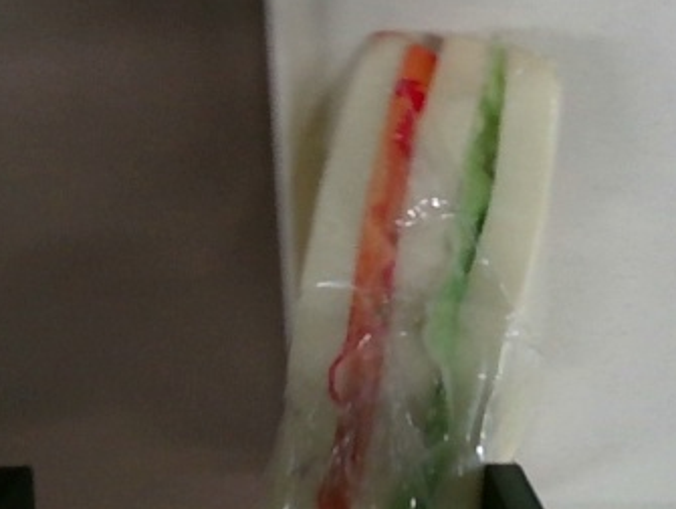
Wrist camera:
From the camera's point of view, is point [241, 184] or point [396, 291] farther away? point [241, 184]
Report the depth value at point [668, 431]. Measure in centimetres. 24.4 cm
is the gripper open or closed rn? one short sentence The gripper is open.
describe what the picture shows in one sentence A sandwich with red and green fillings between slices of white bread, in clear wrap, lies on a white surface next to a dark brownish-grey area, with black gripper tips at the bottom edge.
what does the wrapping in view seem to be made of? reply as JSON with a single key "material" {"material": "clear plastic"}
The sandwich at [414, 336] is less than 40 cm from camera, true? Answer yes or no. yes
